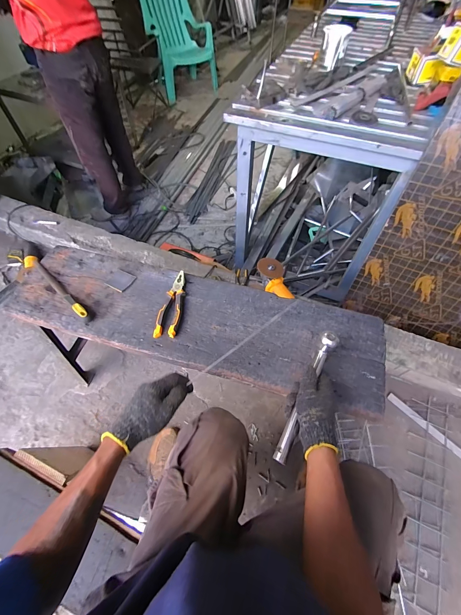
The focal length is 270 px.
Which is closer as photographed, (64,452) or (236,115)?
(64,452)

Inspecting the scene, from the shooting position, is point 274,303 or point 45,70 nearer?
point 274,303

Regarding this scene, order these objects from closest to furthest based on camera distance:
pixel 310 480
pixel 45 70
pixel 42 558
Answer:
1. pixel 42 558
2. pixel 310 480
3. pixel 45 70

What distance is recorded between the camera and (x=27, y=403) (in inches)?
37.84

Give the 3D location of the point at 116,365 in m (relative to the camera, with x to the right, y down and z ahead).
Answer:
(-0.432, 0.219, 1.015)

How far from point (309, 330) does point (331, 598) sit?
0.45 meters

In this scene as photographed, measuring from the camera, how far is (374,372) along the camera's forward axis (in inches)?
23.40

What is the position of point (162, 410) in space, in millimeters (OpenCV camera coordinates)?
(-112, 170, 442)

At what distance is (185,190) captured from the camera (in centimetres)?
207.7

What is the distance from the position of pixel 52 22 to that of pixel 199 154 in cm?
137.0

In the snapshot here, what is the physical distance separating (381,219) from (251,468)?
0.92 m

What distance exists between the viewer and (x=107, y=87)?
1404 millimetres

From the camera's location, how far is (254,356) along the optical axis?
622 mm

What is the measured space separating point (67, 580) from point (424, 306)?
117.3 centimetres

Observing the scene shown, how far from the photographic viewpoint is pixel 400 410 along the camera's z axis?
0.91 m

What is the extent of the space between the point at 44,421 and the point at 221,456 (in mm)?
772

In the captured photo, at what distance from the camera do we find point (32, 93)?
6.198 ft

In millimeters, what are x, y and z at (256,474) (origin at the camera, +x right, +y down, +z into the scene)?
(80, 520, 838)

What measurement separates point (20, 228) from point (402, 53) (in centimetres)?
190.2

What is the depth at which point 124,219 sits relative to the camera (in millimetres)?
1895

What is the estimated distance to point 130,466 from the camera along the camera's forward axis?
839 mm

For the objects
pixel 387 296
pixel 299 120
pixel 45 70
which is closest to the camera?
pixel 299 120

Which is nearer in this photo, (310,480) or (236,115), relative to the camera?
(310,480)
